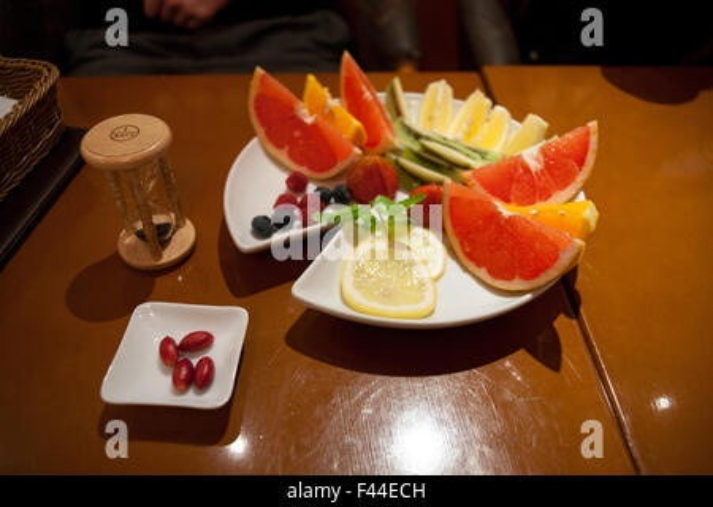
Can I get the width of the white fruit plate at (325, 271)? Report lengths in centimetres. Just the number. 21.2
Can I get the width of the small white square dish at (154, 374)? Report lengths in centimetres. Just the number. 9.8
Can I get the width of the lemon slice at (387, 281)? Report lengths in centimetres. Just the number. 6.6
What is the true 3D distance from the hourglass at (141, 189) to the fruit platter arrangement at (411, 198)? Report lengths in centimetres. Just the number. 18.7
